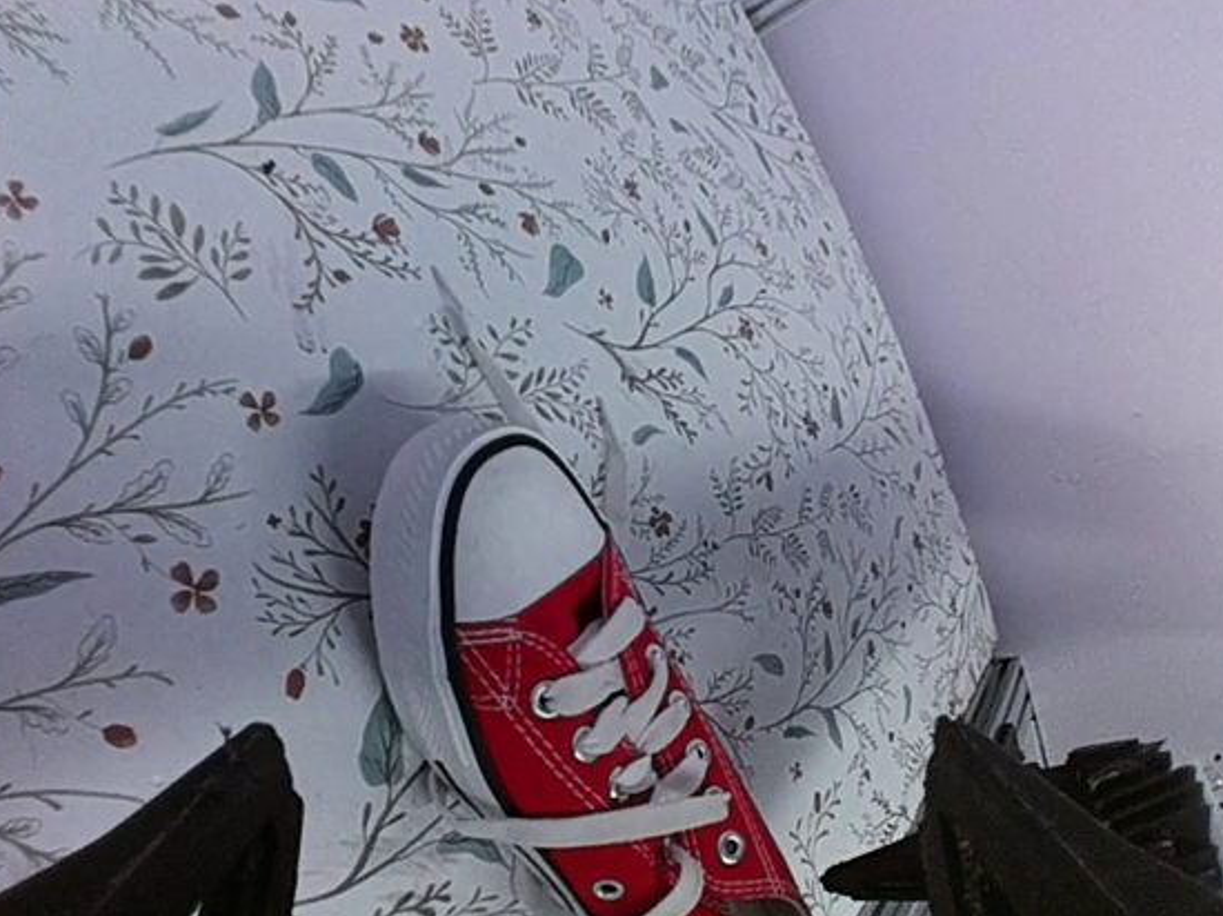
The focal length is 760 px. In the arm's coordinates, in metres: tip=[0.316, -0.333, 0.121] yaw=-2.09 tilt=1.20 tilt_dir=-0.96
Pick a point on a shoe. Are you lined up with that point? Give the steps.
Shoe: pixel (537, 690)
Where the gripper would land if lowered vertically: (270, 767)
Gap right in the picture ~ 0.047 m
Gap up in the picture ~ 0.026 m
Picture right, in the arm's axes = (cos(yaw), sin(yaw)) = (cos(-2.09), sin(-2.09)) = (-0.496, -0.868)
Picture up, in the arm's axes = (-sin(yaw), cos(yaw)) = (0.868, -0.496)
Move = gap right * picture right + gap up * picture up = 0.047 * (-0.496, -0.868) + 0.026 * (0.868, -0.496) = (-0.001, -0.054) m
New position = tip + move = (0.316, -0.333) + (-0.001, -0.054) = (0.315, -0.387) m
Distance to move = sqrt((-0.001)**2 + (-0.054)**2) = 0.054 m
Lined up (within 0.02 m)? 0.054 >= 0.02, so no
